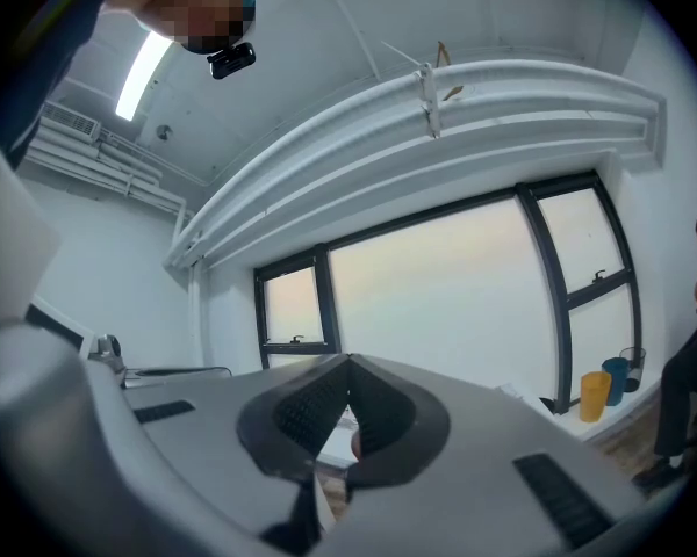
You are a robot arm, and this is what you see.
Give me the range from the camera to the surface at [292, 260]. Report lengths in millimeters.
1639

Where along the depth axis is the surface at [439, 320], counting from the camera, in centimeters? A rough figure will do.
109

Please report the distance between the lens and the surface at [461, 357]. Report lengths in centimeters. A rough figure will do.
100

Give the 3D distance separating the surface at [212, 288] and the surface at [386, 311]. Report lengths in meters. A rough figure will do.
2.04

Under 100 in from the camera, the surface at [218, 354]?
yes

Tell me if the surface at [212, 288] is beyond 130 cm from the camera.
yes

